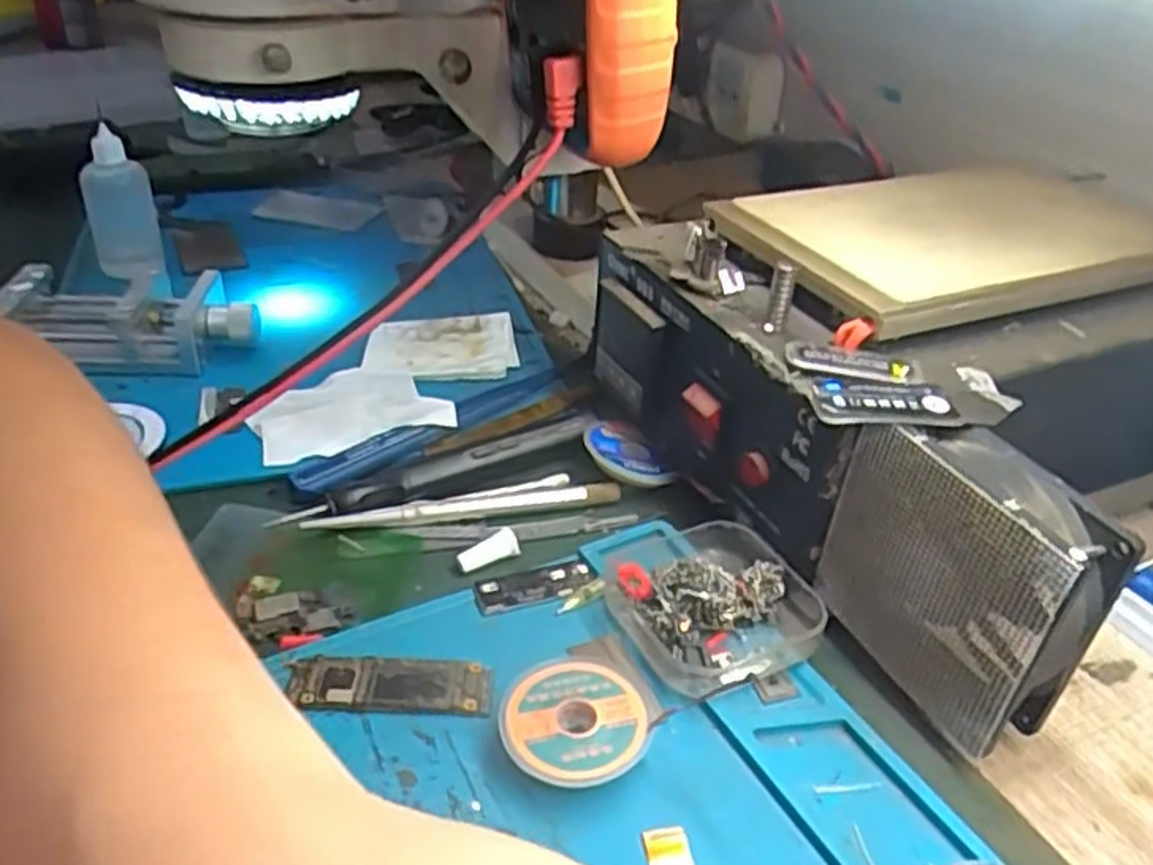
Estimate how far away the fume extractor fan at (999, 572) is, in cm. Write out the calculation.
Edge pixels: (837, 496), (1080, 662)
Physical span ≈ 9.1 cm
Span in pixels = √((1080 − 837)² + (662 − 496)²) = 294 px
Focal length ≈ 900 px
Depth = focal length × physical span ÷ span in pixels = 900 × 9.1 ÷ 294 = 27.9 cm
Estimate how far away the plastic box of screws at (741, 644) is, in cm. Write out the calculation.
Edge pixels: (627, 634), (798, 575)
Physical span ≈ 6.4 cm
Span in pixels = √((798 − 627)² + (634 − 575)²) = 181 px
Depth = focal length × physical span ÷ span in pixels = 900 × 6.4 ÷ 181 = 31.8 cm
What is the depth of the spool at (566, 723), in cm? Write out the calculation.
Edge pixels: (498, 721), (652, 721)
Physical span ≈ 4.7 cm
Span in pixels = 652 − 498 = 154 px
Depth = focal length × physical span ÷ span in pixels = 900 × 4.7 ÷ 154 = 27.5 cm
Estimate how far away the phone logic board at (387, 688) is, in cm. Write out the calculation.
Edge pixels: (286, 681), (491, 688)
Physical span ≈ 6.6 cm
Span in pixels = √((491 − 286)² + (688 − 681)²) = 205 px
Depth = focal length × physical span ÷ span in pixels = 900 × 6.6 ÷ 205 = 29.0 cm
